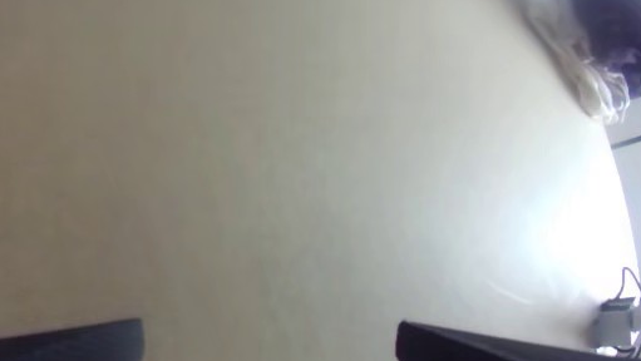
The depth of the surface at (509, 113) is 20.1 inches.
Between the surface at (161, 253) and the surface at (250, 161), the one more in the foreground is the surface at (161, 253).
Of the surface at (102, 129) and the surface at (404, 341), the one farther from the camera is the surface at (102, 129).
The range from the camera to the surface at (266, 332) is 10.5 inches.
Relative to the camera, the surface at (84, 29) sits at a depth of 9.8 inches.
